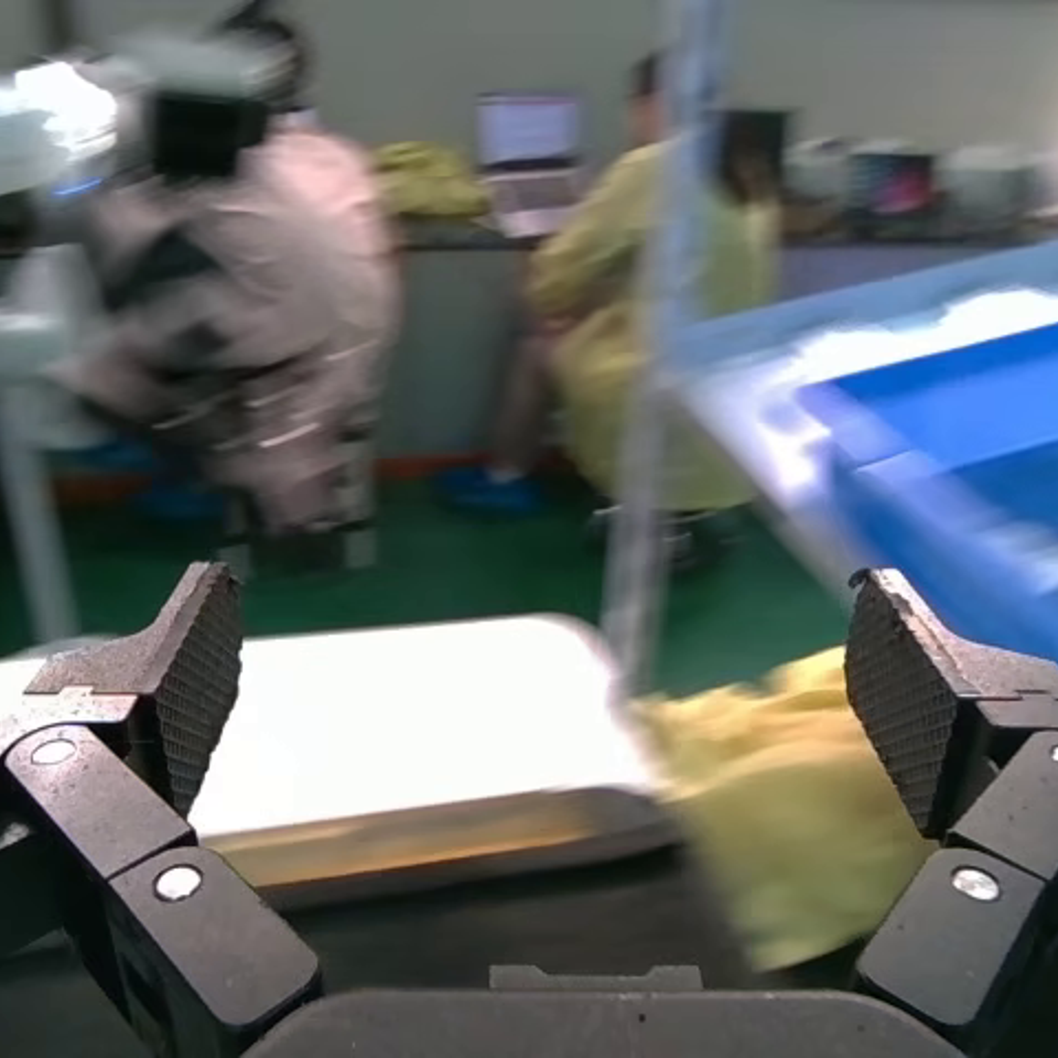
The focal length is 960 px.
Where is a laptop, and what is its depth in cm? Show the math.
Pixel: (530, 126)
Opposite edges: (529, 95), (529, 236)
Span in the image = 236 - 95 = 141 px
Physical span ≈ 38.5 cm
Depth = focal length · physical span / span in the image = 960 · 38.5 / 141 = 262.1 cm
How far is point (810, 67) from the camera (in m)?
2.911
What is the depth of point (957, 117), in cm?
303.7
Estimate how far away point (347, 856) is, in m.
0.592
